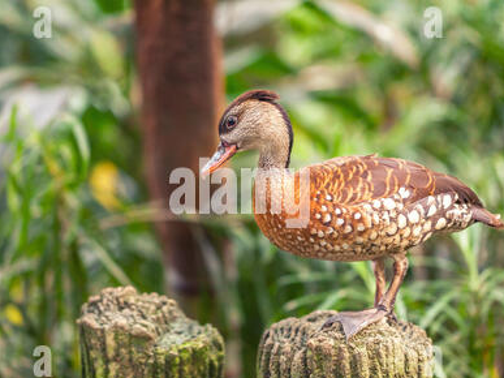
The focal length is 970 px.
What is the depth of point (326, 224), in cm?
85.3
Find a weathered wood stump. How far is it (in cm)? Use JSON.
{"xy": [343, 359], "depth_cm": 87.4}
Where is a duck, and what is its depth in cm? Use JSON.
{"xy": [344, 202], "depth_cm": 85.9}
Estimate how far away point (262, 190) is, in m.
0.85
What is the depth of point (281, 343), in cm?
90.8
